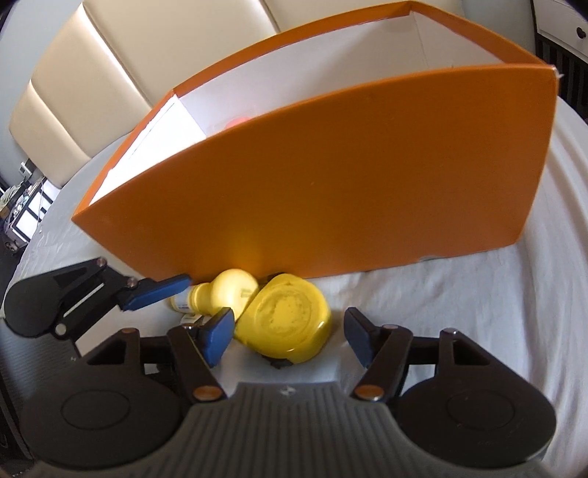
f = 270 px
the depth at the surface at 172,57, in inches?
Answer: 23.1 in
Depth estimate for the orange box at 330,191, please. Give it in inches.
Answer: 4.7 in
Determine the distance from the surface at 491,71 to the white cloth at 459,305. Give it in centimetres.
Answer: 12.2 cm
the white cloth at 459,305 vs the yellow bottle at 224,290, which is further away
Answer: The yellow bottle
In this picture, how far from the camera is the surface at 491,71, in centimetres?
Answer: 6.1 cm
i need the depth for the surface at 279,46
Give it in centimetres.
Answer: 23.6 cm
